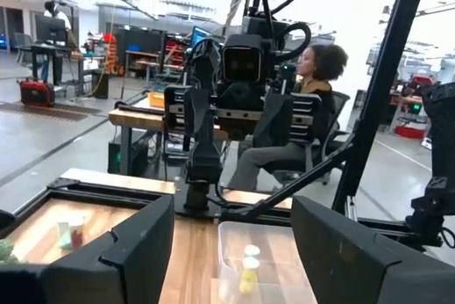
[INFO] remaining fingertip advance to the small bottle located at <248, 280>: 27.2 cm
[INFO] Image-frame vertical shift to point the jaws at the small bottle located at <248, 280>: down
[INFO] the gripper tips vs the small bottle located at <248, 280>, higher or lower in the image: higher
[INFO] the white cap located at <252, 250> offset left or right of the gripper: right: 5.9 cm
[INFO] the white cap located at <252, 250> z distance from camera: 50.0 cm
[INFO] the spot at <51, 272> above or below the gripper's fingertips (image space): below
